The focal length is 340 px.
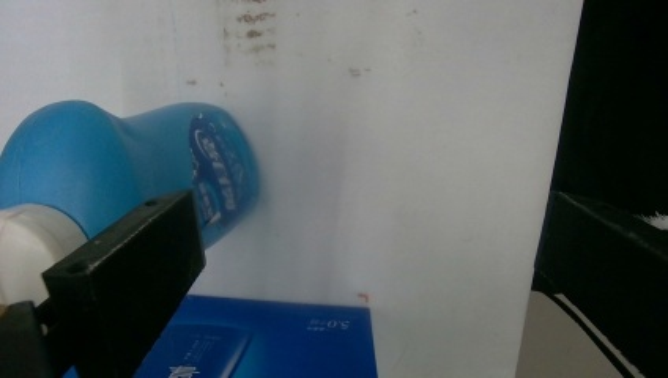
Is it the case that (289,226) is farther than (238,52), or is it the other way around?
(289,226)

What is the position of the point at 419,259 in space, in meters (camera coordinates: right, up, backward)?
(0.073, -0.059, -0.291)

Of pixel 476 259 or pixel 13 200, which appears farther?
pixel 476 259

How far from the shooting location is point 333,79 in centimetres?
26.2

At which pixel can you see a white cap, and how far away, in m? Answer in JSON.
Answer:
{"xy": [32, 243], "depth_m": 0.094}

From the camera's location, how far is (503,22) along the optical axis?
249 mm

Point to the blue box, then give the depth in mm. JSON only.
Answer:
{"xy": [260, 340], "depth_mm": 249}

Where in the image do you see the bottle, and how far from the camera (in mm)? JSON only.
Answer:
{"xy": [134, 167], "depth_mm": 130}

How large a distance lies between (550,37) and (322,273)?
25.5cm

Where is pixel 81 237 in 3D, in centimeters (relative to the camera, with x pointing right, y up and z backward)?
(-8.0, -1.5, -10.7)

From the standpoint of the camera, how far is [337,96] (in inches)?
10.40

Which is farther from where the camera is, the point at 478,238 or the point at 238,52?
the point at 478,238

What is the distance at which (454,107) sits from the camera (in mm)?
263

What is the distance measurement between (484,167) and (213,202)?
0.206 metres

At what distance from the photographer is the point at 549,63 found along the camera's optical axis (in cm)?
25.4

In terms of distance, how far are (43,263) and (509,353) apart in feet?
1.142

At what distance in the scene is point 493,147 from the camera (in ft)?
0.881

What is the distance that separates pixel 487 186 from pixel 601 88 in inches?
4.37

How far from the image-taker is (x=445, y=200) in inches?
10.99

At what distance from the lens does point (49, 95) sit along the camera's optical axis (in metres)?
0.272
